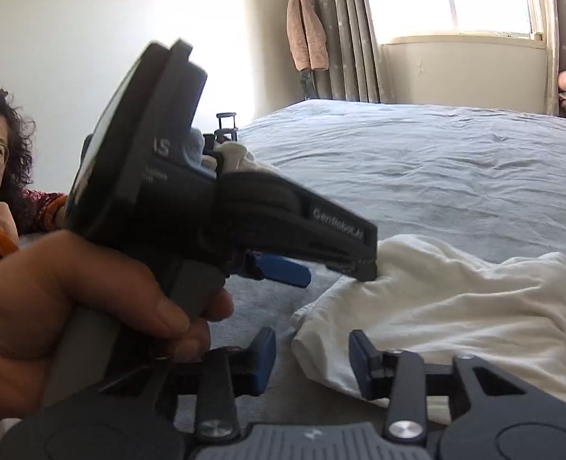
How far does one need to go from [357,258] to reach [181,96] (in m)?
0.109

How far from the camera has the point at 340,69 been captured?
236.6cm

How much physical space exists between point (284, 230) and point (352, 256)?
0.041 metres

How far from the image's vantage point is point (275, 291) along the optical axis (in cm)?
27.2

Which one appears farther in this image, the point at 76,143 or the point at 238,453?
the point at 76,143

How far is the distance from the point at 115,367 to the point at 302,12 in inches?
106.60

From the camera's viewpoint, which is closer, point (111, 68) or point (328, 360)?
point (328, 360)

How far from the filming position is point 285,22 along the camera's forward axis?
230.4 centimetres

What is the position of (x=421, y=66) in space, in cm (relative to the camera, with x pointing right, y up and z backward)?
(103.1, 129.6, -211.6)

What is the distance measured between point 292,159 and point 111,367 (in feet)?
1.965

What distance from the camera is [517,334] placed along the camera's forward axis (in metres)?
0.132

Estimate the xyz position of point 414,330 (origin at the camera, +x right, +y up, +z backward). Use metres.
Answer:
(0.071, -0.054, -0.161)

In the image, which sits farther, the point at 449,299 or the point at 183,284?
the point at 449,299

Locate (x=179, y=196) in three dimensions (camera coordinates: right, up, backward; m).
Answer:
(-0.039, 0.013, -0.116)

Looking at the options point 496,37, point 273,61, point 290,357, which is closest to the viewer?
point 290,357

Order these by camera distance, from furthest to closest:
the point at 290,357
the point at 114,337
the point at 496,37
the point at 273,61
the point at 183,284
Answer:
the point at 273,61 > the point at 496,37 > the point at 290,357 > the point at 183,284 > the point at 114,337

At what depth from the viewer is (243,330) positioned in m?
0.235

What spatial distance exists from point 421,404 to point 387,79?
265.6 cm

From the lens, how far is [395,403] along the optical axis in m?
0.061

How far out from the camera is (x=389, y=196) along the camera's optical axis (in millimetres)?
419

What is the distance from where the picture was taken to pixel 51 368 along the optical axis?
0.311 ft

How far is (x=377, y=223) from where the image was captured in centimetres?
35.3

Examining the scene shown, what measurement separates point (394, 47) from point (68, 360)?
2711 millimetres
